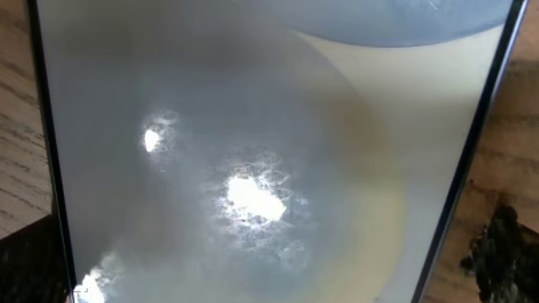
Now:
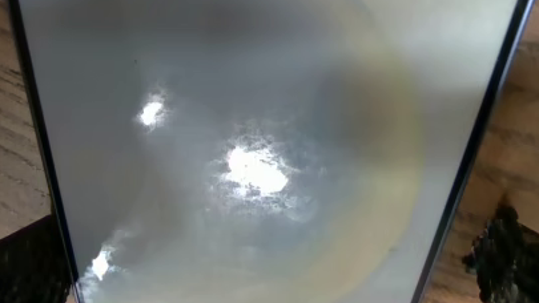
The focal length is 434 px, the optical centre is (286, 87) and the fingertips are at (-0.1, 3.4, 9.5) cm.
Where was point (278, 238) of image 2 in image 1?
[272, 273]
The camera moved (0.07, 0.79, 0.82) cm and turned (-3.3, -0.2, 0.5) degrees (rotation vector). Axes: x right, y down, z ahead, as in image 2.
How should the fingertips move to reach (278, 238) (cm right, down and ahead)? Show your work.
Match in image 1: (272, 273)
Lens distortion: small
With the camera's turn undone = (272, 273) rotated by (3.3, 0.2, -0.5) degrees = (275, 244)
Disparity in y = 244 - 238 = 6 px, too small to triangulate
Estimated depth ~ 9.4 cm
Right of the camera = (x - centre x) * depth / focal length = (278 - 286) * 9.4 / 434 = -0.2 cm
Down from the camera = (y - centre y) * depth / focal length = (238 - 87) * 9.4 / 434 = 3.3 cm
Offset = (right, down, depth) - fingertips = (-0.2, 3.3, 9.4) - (-0.1, 3.4, 9.5) = (-0.1, -0.1, -0.1) cm
Would the fingertips close on that exact spot? yes
